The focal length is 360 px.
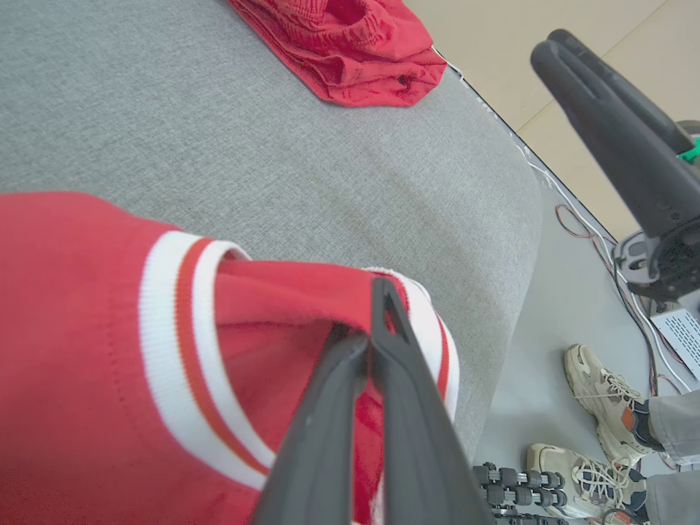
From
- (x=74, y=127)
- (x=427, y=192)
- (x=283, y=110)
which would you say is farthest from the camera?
(x=427, y=192)

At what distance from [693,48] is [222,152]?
120.8cm

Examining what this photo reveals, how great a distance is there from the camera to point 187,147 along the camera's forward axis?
0.576 feet

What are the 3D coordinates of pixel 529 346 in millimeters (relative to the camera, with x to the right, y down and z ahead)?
(405, 191, 799)

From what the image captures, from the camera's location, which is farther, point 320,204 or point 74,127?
point 320,204

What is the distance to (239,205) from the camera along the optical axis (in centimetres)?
17.6

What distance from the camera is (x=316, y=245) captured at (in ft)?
0.623

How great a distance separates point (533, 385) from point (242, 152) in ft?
2.606

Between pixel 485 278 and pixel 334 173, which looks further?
pixel 485 278

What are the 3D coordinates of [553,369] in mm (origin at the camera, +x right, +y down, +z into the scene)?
(469, 246, 807)

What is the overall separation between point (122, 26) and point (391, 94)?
183 millimetres

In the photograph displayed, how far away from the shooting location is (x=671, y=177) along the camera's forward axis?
10.5cm

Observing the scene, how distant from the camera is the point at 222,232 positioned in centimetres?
16.5

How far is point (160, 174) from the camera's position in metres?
0.162

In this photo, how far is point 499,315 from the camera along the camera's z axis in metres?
0.250

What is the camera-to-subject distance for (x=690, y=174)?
0.104 meters

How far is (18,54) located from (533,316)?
3.058 feet

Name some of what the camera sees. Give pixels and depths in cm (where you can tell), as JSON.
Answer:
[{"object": "red shorts", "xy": [351, 50], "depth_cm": 23.4}, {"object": "jersey", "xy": [46, 329]}]
